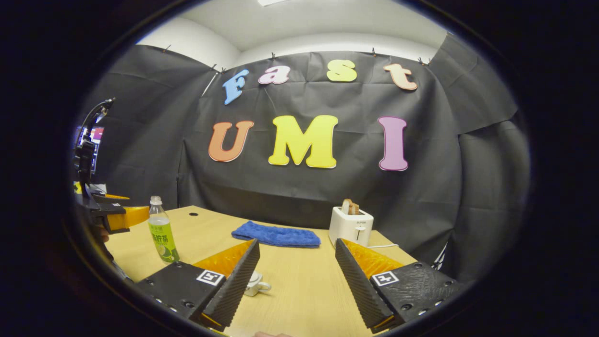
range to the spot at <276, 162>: 776 mm
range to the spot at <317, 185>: 705 mm
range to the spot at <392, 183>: 616 mm
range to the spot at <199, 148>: 928 mm
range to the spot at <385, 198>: 626 mm
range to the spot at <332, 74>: 814 mm
